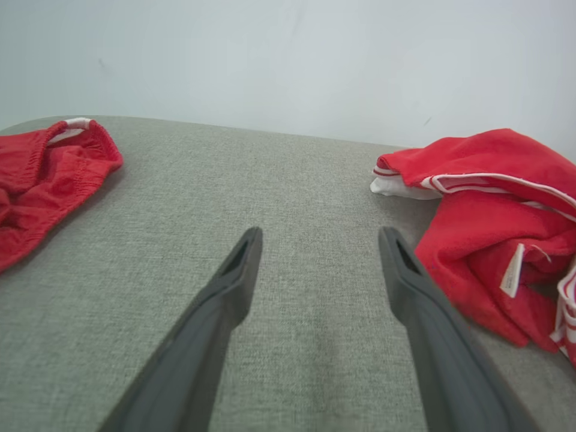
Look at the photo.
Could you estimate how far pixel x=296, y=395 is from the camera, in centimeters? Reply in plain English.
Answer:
The distance between the lens and pixel x=296, y=395 is 13.6 centimeters.
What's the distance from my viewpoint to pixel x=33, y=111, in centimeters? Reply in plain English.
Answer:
The distance from the camera to pixel x=33, y=111 is 52.6 centimeters.
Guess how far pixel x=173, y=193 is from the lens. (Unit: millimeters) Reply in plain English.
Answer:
Pixel x=173, y=193 lies at roughly 237 millimeters from the camera.
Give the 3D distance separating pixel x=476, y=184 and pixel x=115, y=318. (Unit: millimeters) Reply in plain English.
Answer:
Taking depth into account, pixel x=476, y=184 and pixel x=115, y=318 are 223 millimeters apart.
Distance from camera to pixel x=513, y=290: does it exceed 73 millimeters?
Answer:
Yes.
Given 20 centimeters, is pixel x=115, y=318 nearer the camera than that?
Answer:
Yes.
